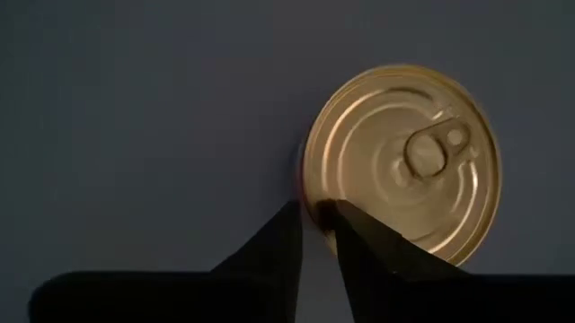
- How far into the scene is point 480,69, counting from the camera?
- 6.6 inches
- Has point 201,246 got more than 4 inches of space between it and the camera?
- Yes
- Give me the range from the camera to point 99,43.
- 5.2 inches
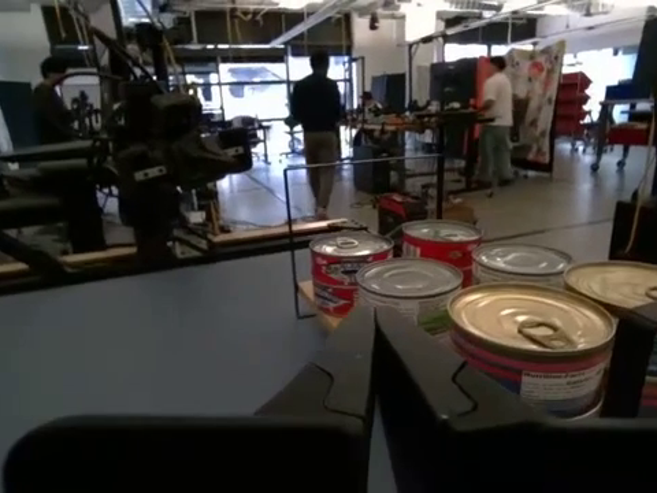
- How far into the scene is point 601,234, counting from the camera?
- 132.0 inches
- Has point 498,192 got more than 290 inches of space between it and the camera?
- No
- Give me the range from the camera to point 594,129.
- 218.1 inches
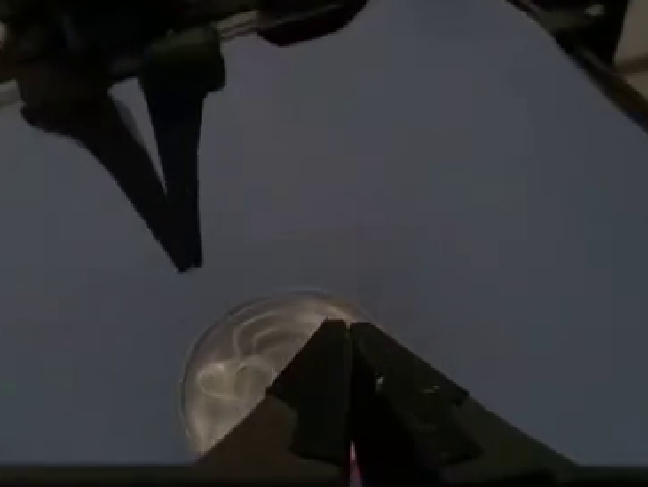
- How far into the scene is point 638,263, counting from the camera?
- 10.8 inches
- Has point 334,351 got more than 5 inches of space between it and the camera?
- No
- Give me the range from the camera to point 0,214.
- 14.6 inches
